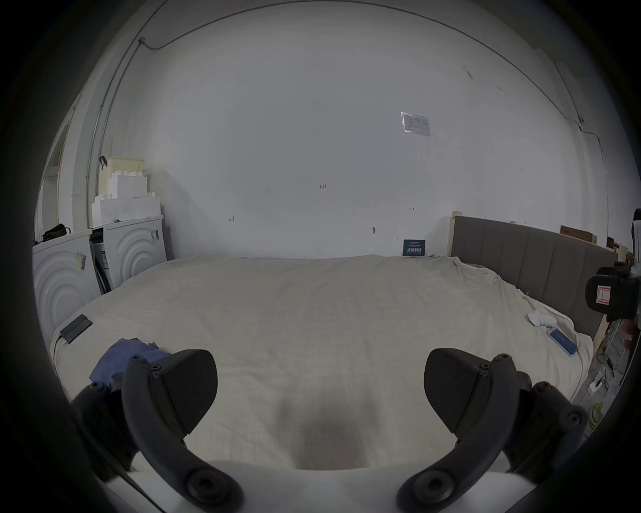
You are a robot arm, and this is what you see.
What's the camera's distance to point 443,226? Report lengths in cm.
120.0 centimeters

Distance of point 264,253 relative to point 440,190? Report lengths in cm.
133.8 centimeters

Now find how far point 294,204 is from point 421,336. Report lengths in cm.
104.1 centimeters

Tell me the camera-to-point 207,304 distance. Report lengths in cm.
56.8 centimeters

